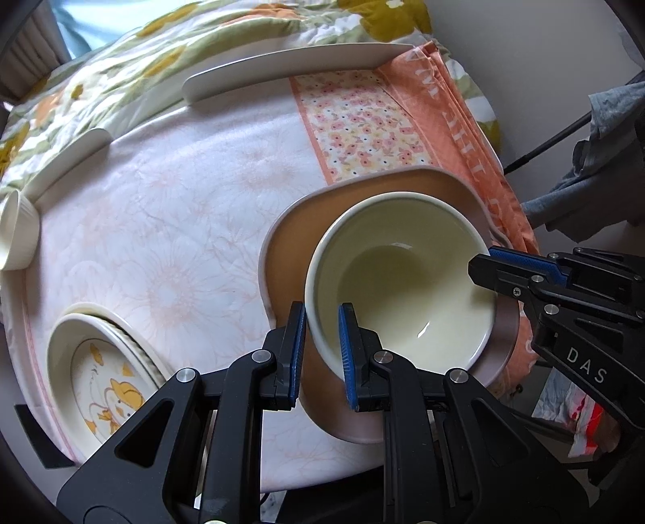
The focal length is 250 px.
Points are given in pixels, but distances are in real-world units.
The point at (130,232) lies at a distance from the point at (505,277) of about 11.2 inches.
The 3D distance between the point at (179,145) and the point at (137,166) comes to 2.1 inches.
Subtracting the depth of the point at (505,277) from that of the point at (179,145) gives 3.8 inches.
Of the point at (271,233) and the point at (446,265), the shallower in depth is the point at (271,233).
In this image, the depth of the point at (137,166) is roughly 7.6 inches.
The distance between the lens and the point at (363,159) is 8.2 inches.
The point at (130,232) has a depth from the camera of 7.0 inches.
